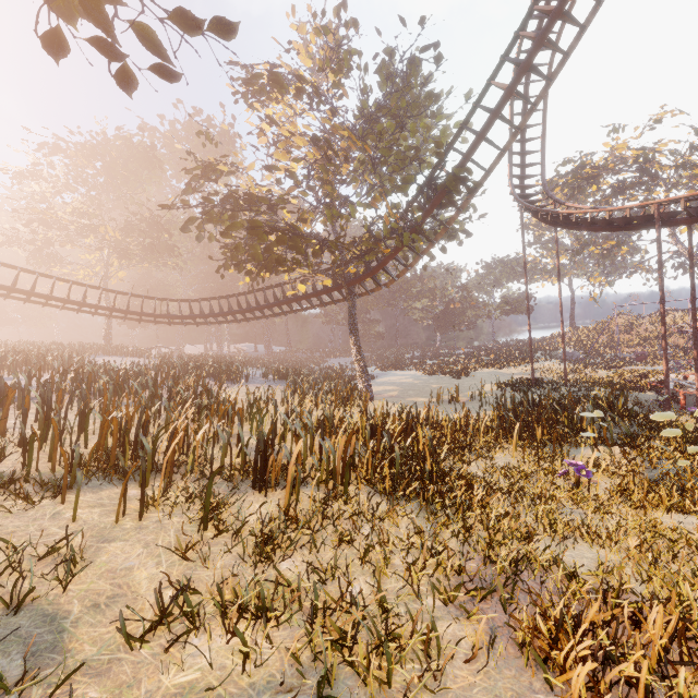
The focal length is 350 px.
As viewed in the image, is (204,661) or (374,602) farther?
(374,602)

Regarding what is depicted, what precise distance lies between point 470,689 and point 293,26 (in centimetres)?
2640

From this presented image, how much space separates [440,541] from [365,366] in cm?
1624

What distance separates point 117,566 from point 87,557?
1.11 ft

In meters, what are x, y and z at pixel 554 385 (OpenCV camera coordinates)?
(13.37, 2.38, 22.70)

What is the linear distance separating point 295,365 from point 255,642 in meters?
41.1

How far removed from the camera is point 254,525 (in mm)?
5195

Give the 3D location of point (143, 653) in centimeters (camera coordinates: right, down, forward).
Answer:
(-169, 251, 287)

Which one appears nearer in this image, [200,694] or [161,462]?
[200,694]

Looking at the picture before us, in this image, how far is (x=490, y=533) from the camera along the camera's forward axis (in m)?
4.96

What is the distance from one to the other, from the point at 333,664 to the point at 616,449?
35.8ft

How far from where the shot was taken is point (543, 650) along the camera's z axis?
2.94m

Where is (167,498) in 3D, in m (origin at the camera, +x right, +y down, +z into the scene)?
(-2.84, 2.35, 5.46)

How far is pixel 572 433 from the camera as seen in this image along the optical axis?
40.7 feet

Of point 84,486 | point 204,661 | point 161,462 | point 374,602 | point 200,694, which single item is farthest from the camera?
point 161,462

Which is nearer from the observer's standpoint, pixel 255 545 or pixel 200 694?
pixel 200 694

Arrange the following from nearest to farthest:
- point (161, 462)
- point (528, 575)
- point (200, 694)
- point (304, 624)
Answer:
point (200, 694)
point (304, 624)
point (528, 575)
point (161, 462)

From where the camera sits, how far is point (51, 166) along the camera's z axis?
37.1m

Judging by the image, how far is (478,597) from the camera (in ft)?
12.3

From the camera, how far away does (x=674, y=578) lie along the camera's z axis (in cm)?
453

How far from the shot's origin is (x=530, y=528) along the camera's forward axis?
5820mm

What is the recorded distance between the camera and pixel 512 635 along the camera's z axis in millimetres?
3373

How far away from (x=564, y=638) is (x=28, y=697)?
4.11 metres
